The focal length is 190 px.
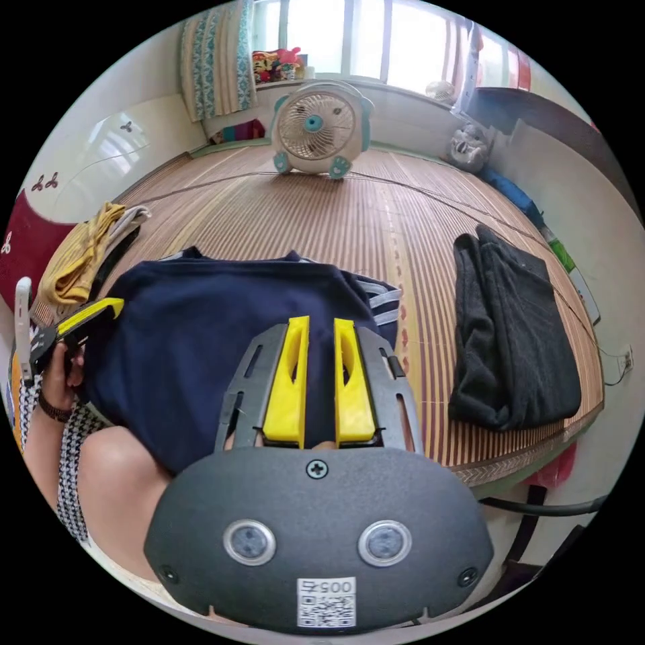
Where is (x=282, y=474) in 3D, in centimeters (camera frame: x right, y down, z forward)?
(-1.2, 4.2, 4.3)

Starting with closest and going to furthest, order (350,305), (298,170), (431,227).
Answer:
1. (350,305)
2. (431,227)
3. (298,170)

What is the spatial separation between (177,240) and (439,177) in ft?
3.581

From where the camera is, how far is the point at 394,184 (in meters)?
0.498

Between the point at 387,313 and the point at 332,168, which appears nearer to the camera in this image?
the point at 387,313

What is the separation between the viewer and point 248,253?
1.028ft

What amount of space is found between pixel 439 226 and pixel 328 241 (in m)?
0.289

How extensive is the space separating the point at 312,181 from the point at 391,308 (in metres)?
0.510

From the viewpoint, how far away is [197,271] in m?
0.264

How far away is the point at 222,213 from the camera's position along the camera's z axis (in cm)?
38.7

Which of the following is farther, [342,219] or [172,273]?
[342,219]

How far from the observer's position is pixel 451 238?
0.355m

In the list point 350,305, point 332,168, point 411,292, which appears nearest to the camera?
point 350,305

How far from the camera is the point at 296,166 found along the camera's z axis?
484mm

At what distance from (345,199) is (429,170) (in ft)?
2.446

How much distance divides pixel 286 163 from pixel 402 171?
0.497 m

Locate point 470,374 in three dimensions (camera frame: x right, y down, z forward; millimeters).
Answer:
(178, 58, 184)

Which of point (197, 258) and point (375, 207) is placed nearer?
point (197, 258)

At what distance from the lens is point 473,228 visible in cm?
39.0

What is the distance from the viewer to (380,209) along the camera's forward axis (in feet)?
1.319

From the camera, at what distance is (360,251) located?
32.2 centimetres

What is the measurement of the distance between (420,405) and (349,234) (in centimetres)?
32.3

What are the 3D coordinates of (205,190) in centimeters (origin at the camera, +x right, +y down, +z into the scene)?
(-42.6, -48.5, 48.8)
